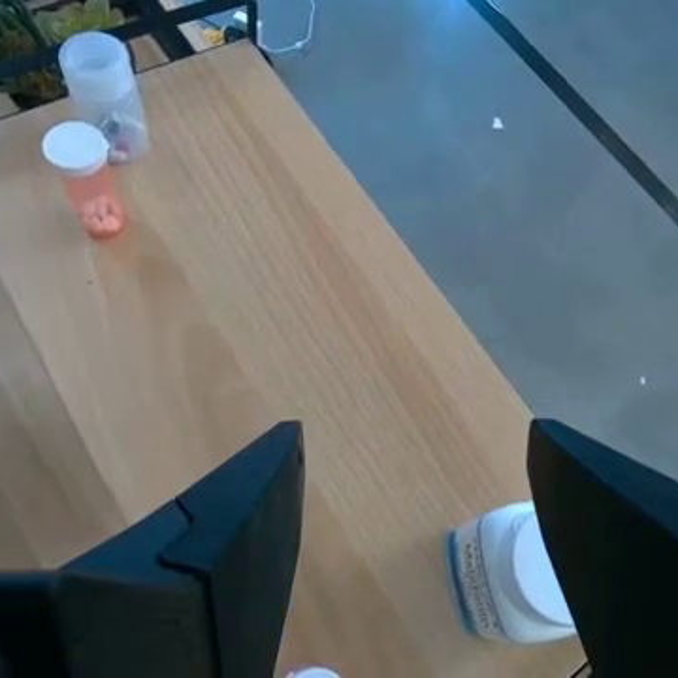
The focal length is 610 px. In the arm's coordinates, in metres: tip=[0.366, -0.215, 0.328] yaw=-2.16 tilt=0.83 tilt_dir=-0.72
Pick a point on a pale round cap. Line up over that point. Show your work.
Pale round cap: pixel (74, 142)
Where the gripper would land: (334, 565)
Gap right in the image ~ -0.128 m
Gap up in the image ~ 0.167 m
Image right, in the arm's axes = (cos(yaw), sin(yaw)) = (cos(-2.16), sin(-2.16)) = (-0.556, -0.831)
Image up, in the arm's axes = (-sin(yaw), cos(yaw)) = (0.831, -0.556)
Move = gap right * image right + gap up * image up = -0.128 * (-0.556, -0.831) + 0.167 * (0.831, -0.556) = (0.210, 0.014) m
Goal = tip + move = (0.366, -0.215) + (0.210, 0.014) = (0.576, -0.201) m
Length of the move = sqrt(0.210**2 + 0.014**2) = 0.210 m
Lined up already (within 0.02 m)? 0.210 >= 0.02, so no
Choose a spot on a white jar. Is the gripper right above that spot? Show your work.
White jar: pixel (513, 605)
Where the gripper would land: (334, 565)
Gap right in the image ~ 0.057 m
Gap up in the image ~ -0.019 m
Image right, in the arm's axes = (cos(yaw), sin(yaw)) = (cos(-2.16), sin(-2.16)) = (-0.556, -0.831)
Image up, in the arm's axes = (-sin(yaw), cos(yaw)) = (0.831, -0.556)
Move = gap right * image right + gap up * image up = 0.057 * (-0.556, -0.831) + (-0.019) * (0.831, -0.556) = (-0.047, -0.037) m
Goal = tip + move = (0.366, -0.215) + (-0.047, -0.037) = (0.319, -0.252) m
Length of the move = sqrt((-0.047)**2 + (-0.037)**2) = 0.060 m
Lined up (within 0.02 m)? 0.060 >= 0.02, so no
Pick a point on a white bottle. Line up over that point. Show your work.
White bottle: pixel (95, 55)
Where the gripper would land: (334, 565)
Gap right in the image ~ -0.129 m
Gap up in the image ~ 0.222 m
Image right, in the arm's axes = (cos(yaw), sin(yaw)) = (cos(-2.16), sin(-2.16)) = (-0.556, -0.831)
Image up, in the arm's axes = (-sin(yaw), cos(yaw)) = (0.831, -0.556)
Move = gap right * image right + gap up * image up = -0.129 * (-0.556, -0.831) + 0.222 * (0.831, -0.556) = (0.256, -0.016) m
Goal = tip + move = (0.366, -0.215) + (0.256, -0.016) = (0.622, -0.231) m
Length of the move = sqrt(0.256**2 + (-0.016)**2) = 0.256 m
Lined up already (within 0.02 m)? 0.256 >= 0.02, so no
